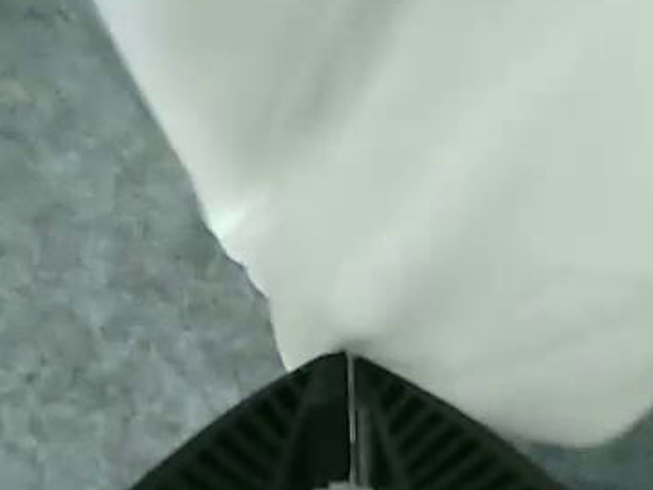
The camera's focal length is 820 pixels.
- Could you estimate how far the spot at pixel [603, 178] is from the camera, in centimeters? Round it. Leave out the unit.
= 13
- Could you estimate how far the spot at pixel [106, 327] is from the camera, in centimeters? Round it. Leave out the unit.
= 16
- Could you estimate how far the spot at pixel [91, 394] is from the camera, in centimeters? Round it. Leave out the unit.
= 16
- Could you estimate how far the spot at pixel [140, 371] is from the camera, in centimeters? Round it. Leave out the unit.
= 16
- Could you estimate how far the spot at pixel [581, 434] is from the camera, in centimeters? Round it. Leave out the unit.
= 15
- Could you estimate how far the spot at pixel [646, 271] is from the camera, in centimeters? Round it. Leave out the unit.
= 13
